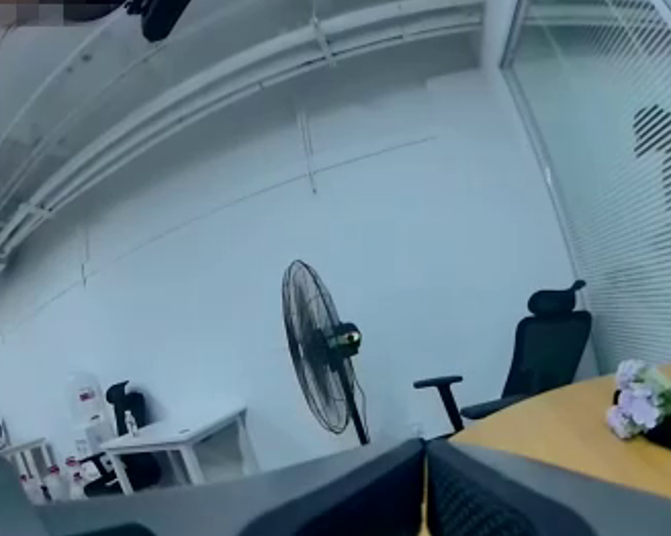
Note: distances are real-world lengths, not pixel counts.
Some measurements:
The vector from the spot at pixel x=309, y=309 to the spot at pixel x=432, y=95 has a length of 166 cm.
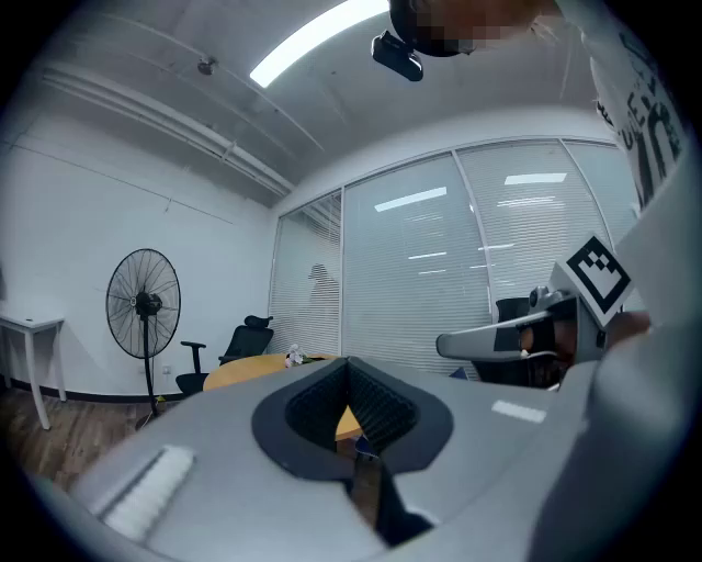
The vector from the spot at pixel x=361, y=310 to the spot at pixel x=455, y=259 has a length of 79 cm.
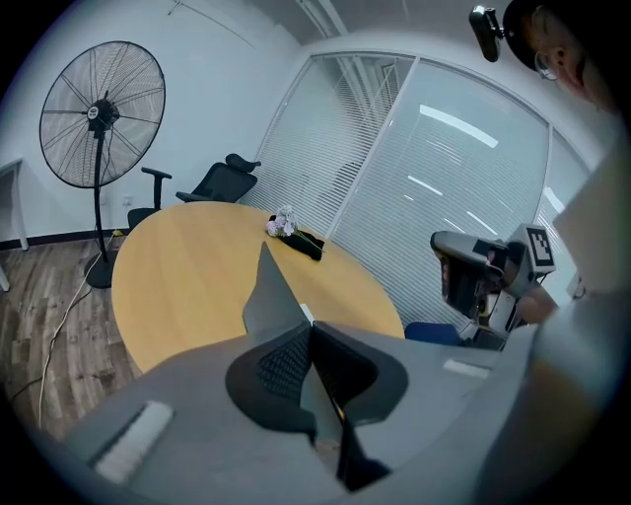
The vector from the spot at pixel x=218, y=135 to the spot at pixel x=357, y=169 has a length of 129 cm.
